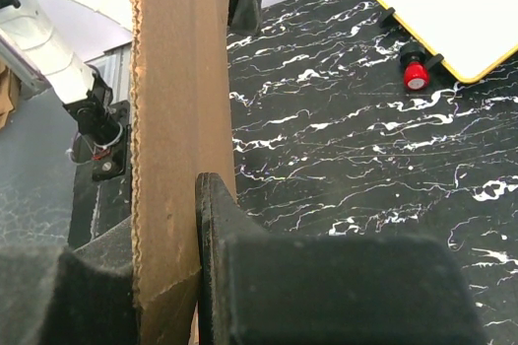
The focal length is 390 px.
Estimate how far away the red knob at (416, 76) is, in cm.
61.3
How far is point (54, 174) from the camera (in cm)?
79.7
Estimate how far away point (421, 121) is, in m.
0.589
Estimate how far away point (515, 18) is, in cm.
54.7
